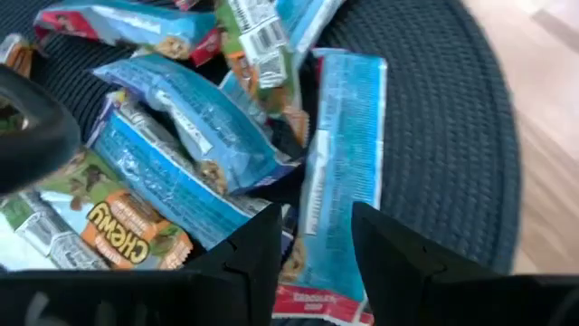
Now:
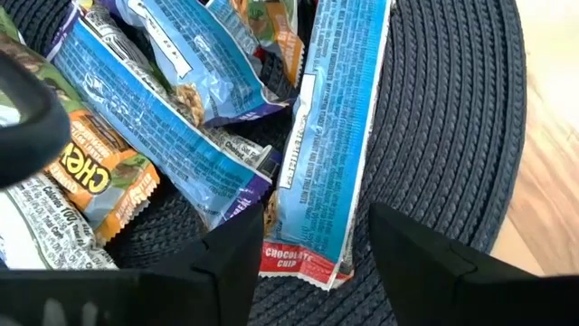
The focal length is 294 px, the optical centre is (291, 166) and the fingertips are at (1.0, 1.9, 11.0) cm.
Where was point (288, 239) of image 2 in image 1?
[315, 284]
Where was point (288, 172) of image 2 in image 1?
[312, 220]
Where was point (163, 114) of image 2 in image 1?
[191, 187]
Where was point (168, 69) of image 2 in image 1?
[192, 147]
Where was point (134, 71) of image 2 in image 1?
[163, 151]
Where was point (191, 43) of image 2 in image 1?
[210, 124]
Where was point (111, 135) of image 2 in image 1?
[147, 209]
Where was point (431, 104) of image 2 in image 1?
[430, 148]
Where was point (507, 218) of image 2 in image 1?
[520, 250]
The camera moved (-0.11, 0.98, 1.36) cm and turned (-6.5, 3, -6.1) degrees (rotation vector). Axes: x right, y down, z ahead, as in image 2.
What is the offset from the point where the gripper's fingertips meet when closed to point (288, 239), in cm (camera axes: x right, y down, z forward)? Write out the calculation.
Match in image 1: (315, 284)
Lens distortion: small
Corrected for the turn = (315, 284) rotated by (6.5, -3, 6.1) degrees = (289, 248)
Parallax in y = 248 - 239 = 9 px, too small to triangulate
Depth by eye: about 11.0 cm
Right of the camera = (x - centre x) * depth / focal length = (288 - 291) * 11.0 / 294 = -0.1 cm
Down from the camera = (y - centre y) * depth / focal length = (239 - 166) * 11.0 / 294 = 2.7 cm
From the fingertips = (right, down, depth) - fingertips = (-0.1, 2.7, 11.0) - (1.0, 1.9, 11.0) = (-1.1, 0.8, 0.0) cm
Would closing now pinch that exact spot? yes
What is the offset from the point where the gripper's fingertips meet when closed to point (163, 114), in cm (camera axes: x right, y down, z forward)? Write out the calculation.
Match in image 1: (191, 187)
Lens distortion: small
Corrected for the turn = (191, 187) rotated by (6.5, -3, 6.1) degrees = (174, 142)
Parallax in y = 142 - 114 = 28 px
Pixels from centre = 142 - 166 = -24 px
Depth = (focal length * move down - pixels from centre * move ahead) / parallax = (294 * 0.98 - (-24) * 1.36) / 28 = (288.12 - (-32.64)) / 28 = 320.76 / 28 = 11.5 cm
Right of the camera = (x - centre x) * depth / focal length = (163 - 291) * 11.5 / 294 = -5.0 cm
Down from the camera = (y - centre y) * depth / focal length = (114 - 166) * 11.5 / 294 = -2.0 cm
From the fingertips = (right, down, depth) - fingertips = (-5.0, -2.0, 11.5) - (1.0, 1.9, 11.0) = (-6.0, -3.9, 0.5) cm
Would closing now pinch that exact spot? no
